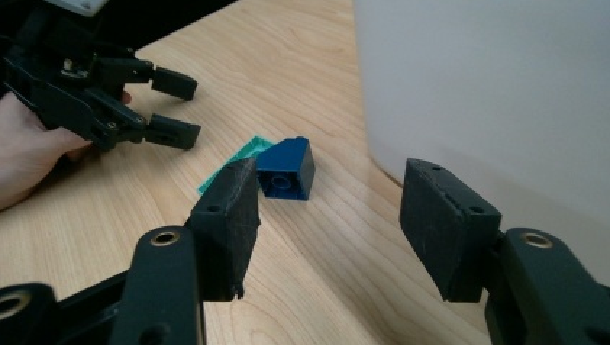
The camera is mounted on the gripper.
Question: How far away does the blue brick near (x=289, y=167) sit from the point where this was shot?
A: 8 inches
B: 4 inches
Answer: A: 8 inches

Question: how far behind the spot at pixel (x=239, y=113), depth-wise, is the spot at pixel (x=226, y=51)?
A: 2 inches
B: 5 inches
C: 3 inches
Answer: C: 3 inches

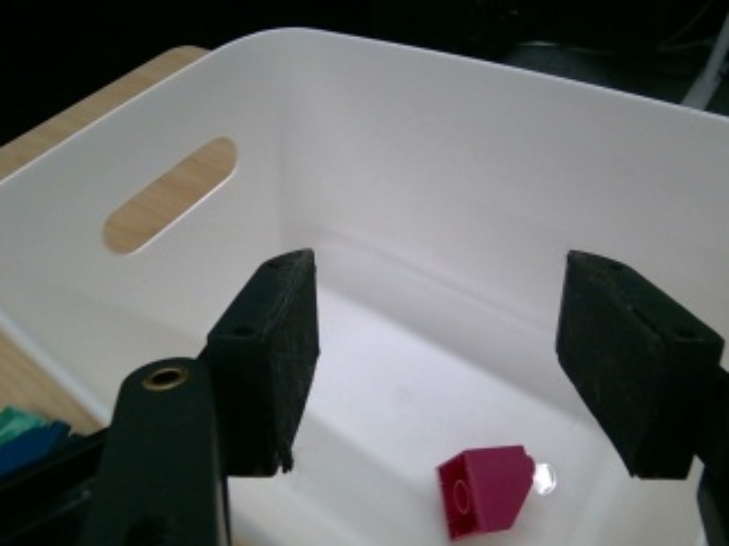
Question: How far away does the spot at pixel (x=652, y=196) sit from the point where this was shot?
A: 7 inches
B: 16 inches
Answer: A: 7 inches

Question: how far behind the spot at pixel (x=632, y=144), depth-wise, is the spot at pixel (x=502, y=351)?
A: 2 inches
B: 4 inches
C: 1 inch
Answer: B: 4 inches

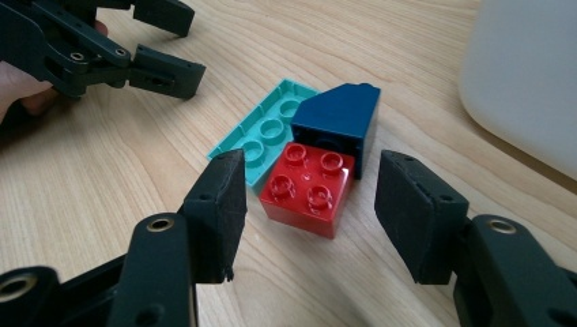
Question: How far away does the flat mint-green plate near (x=263, y=136) sit from the point where this was shot?
A: 17 inches
B: 3 inches
C: 6 inches
D: 10 inches
Answer: C: 6 inches

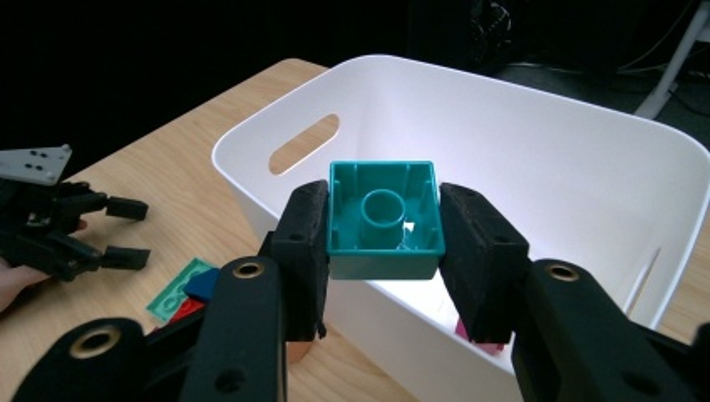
Question: How far away does the spot at pixel (x=707, y=111) sit from the point where this was shot?
A: 31 inches
B: 56 inches
Answer: B: 56 inches

